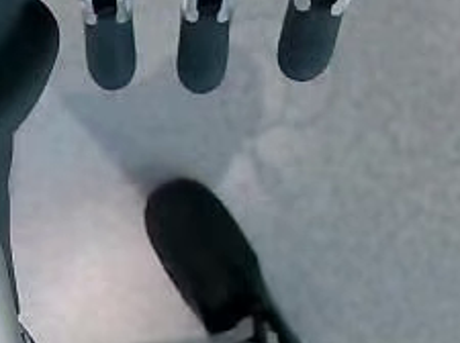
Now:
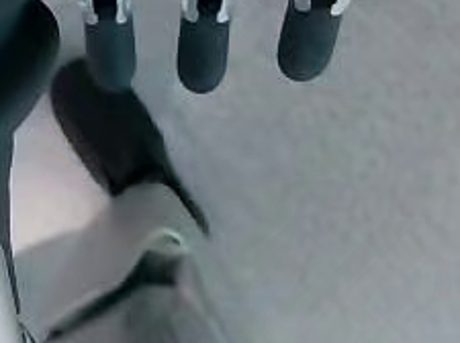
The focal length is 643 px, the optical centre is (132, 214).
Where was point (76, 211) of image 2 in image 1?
[166, 334]
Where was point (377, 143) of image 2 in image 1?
out of view
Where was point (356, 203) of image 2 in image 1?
out of view
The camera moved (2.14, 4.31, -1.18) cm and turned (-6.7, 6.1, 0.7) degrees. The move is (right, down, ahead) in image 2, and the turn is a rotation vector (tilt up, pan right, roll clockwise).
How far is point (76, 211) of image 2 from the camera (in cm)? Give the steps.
In image 1: (166, 334)
Lens distortion: small
Without the rotation = (166, 334) rotated by (6.7, -6.1, -0.7) degrees = (98, 257)
Shift in y = 257 - 211 = 46 px
Pixels from centre = 257 - 214 = 43 px
Depth = (focal length * move down - pixels from centre * move ahead) / shift = (643 * 4.31 - 43 * (-1.18)) / 46 = (2771.33 - (-50.74)) / 46 = 2822.07 / 46 = 61.3 cm
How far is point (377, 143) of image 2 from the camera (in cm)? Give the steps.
In image 1: out of view, so can't triangulate
Estimated depth: about 56.3 cm
